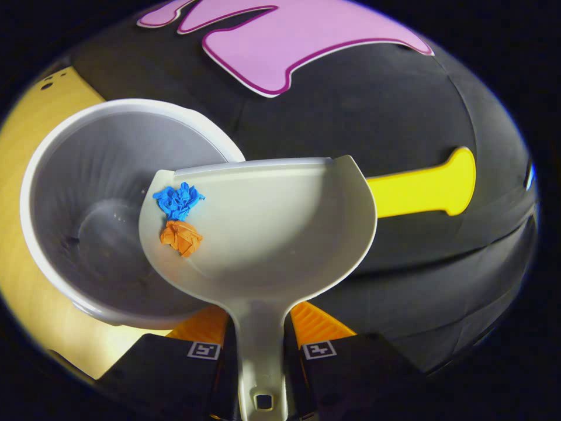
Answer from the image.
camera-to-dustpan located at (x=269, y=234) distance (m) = 0.159
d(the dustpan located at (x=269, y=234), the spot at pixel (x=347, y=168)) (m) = 0.104
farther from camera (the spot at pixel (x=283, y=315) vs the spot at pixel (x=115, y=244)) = spot at pixel (x=115, y=244)
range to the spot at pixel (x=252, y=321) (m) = 0.093
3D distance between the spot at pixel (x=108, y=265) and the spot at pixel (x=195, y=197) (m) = 0.175
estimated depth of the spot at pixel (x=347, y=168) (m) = 0.171
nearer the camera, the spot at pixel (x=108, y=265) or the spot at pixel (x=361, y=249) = spot at pixel (x=361, y=249)
